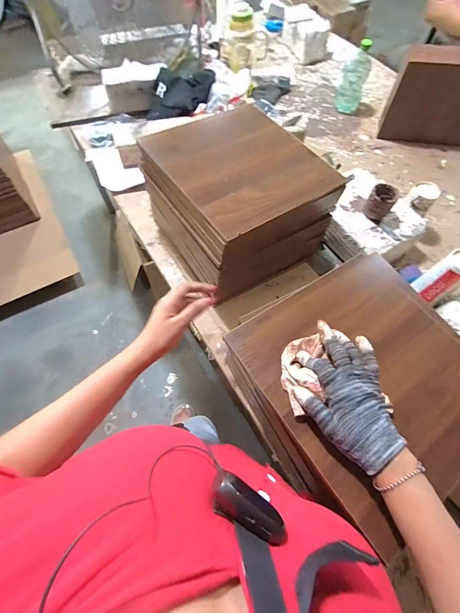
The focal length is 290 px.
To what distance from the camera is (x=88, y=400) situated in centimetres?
37.7

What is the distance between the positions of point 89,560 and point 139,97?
1268 mm

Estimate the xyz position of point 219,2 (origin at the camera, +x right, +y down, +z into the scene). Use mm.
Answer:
(-44, -1292, 1243)

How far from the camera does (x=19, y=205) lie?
1738 millimetres

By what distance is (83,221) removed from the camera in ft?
5.988

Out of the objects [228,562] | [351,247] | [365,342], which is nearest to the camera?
[228,562]

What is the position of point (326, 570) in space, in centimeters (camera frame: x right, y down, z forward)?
(6.8, 18.6, 20.6)

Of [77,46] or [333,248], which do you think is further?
[77,46]

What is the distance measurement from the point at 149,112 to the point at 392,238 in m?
0.889

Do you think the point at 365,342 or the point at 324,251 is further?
the point at 324,251

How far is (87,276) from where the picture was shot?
1.809m

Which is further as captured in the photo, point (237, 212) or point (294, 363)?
point (237, 212)

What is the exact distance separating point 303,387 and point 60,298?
1.790 m

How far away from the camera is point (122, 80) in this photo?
1042 millimetres

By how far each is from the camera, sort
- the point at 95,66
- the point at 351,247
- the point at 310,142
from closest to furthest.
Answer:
the point at 351,247
the point at 310,142
the point at 95,66

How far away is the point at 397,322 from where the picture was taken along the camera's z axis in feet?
1.599

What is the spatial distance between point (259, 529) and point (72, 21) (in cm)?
151.3

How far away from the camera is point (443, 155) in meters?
1.026

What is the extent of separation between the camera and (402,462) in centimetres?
33.6

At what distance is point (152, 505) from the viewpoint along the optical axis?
199mm

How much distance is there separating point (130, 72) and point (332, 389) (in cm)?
125.7

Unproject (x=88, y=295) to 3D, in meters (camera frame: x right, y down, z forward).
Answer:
(-0.861, -0.066, 1.783)

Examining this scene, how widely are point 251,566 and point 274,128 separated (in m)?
0.802
